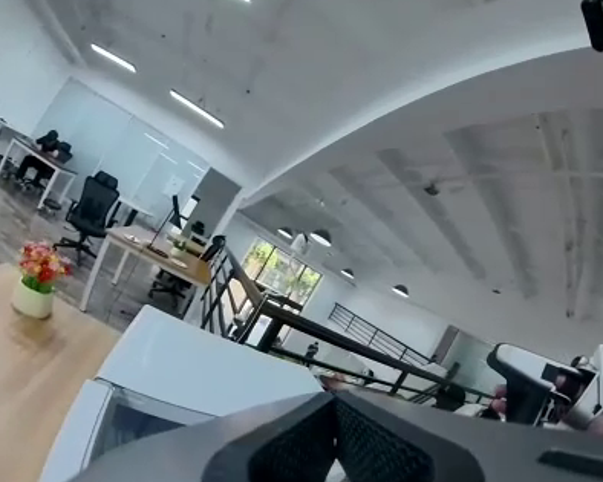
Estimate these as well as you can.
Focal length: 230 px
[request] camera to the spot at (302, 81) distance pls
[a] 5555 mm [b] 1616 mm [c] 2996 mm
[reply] c
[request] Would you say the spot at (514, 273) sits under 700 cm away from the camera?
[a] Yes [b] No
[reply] a
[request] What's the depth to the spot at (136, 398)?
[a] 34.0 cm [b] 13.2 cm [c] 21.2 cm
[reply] c
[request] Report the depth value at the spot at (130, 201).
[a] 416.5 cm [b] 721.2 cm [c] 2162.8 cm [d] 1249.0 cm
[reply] a
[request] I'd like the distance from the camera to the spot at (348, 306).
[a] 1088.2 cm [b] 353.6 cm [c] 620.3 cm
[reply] c
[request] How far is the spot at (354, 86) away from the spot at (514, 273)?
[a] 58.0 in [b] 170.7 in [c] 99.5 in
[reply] b
